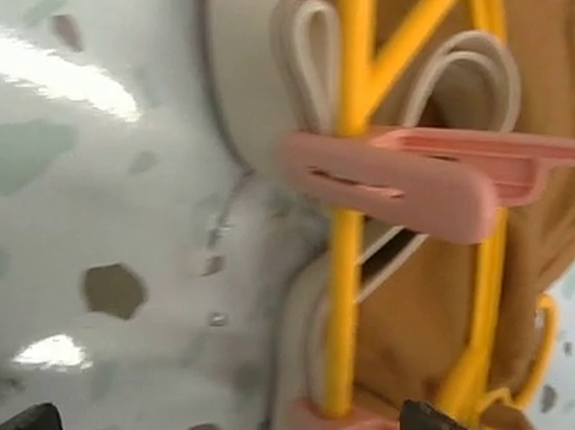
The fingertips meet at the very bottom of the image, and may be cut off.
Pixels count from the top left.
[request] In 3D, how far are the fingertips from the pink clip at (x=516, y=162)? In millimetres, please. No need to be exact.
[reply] 82 millimeters.
